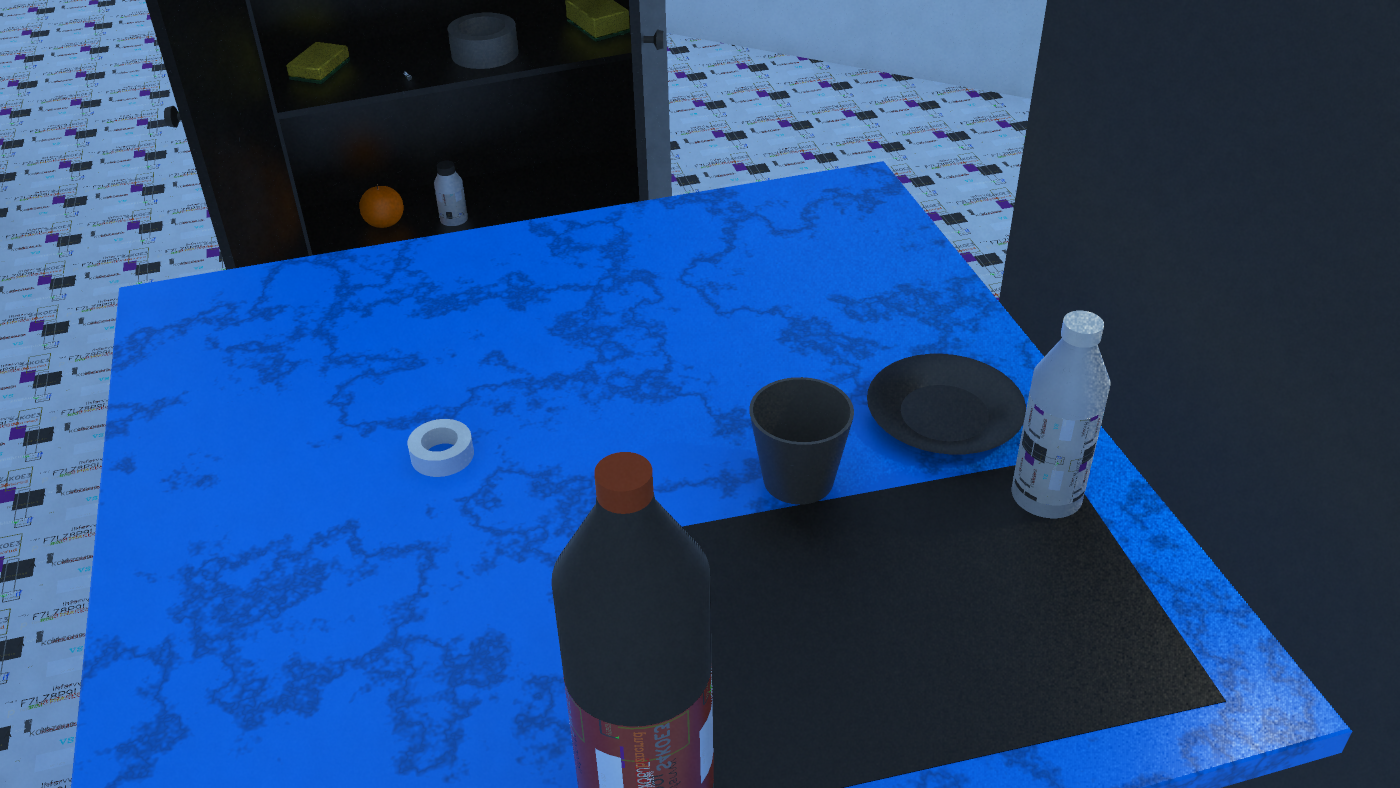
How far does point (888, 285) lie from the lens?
1.33 m

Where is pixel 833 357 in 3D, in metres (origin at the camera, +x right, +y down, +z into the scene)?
(0.129, -0.035, 1.242)

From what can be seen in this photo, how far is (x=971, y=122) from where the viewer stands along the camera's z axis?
10.324ft

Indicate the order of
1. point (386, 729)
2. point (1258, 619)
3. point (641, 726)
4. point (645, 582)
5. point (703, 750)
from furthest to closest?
point (1258, 619), point (386, 729), point (703, 750), point (641, 726), point (645, 582)

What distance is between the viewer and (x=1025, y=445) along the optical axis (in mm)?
1047

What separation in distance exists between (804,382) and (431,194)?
1.42m

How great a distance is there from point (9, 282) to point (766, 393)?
7.193ft

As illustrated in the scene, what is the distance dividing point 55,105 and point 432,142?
5.085 feet

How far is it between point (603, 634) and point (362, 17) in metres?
1.72

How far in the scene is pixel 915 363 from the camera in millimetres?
1210

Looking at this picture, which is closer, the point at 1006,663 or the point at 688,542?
the point at 688,542

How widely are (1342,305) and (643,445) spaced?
61.6 centimetres

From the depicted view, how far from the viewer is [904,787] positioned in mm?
875

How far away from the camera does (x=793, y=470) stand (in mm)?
1053

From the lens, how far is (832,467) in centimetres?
106.5

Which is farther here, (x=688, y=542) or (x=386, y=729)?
(x=386, y=729)

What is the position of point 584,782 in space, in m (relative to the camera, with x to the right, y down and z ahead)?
(-0.071, 0.240, 0.796)

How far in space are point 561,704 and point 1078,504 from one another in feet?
1.50

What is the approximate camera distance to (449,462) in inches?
43.86

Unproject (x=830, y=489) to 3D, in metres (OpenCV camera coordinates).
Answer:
(0.111, 0.081, 1.095)

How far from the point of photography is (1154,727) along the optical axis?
909mm

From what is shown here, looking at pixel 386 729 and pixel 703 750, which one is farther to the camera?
pixel 386 729

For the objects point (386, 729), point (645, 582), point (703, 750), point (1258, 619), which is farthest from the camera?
point (1258, 619)
